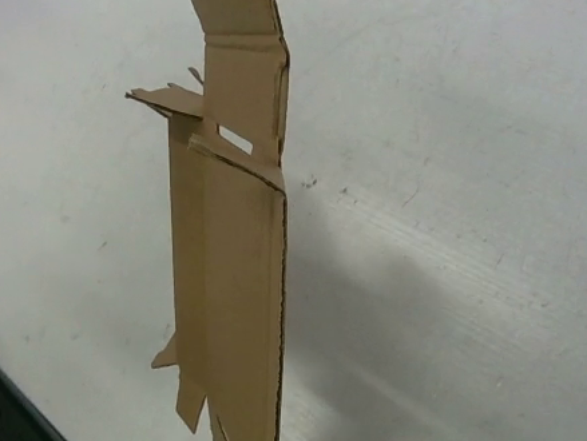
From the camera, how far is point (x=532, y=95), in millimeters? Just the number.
327

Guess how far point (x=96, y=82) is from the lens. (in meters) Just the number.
0.454

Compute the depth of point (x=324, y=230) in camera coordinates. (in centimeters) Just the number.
35.3

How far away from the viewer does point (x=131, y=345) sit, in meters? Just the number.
0.385

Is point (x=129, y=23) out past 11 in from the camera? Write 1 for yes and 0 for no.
1

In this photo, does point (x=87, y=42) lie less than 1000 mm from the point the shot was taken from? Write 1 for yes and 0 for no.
1

